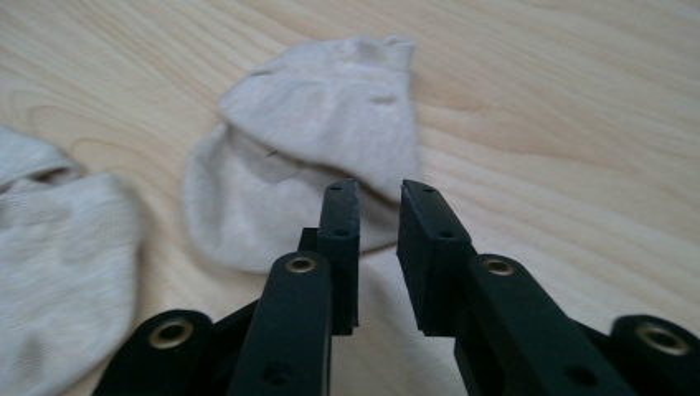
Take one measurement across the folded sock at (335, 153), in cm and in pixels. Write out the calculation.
True size: about 9.0 cm
Endpoints: (187, 164), (417, 147)
Size in pixels = sqrt((417 - 187)^2 + (164 - 147)^2) = 231 px
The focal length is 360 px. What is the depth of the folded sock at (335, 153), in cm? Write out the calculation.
Distance from the camera = focal length * true size / size in pixels = 360 * 9.0 / 231 = 14.0 cm
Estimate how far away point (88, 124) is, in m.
0.150
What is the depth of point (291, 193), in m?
0.120
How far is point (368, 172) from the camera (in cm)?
12.2
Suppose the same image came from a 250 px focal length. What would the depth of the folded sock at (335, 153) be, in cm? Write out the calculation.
Distance from the camera = focal length * true size / size in pixels = 250 * 9.0 / 231 = 9.7 cm
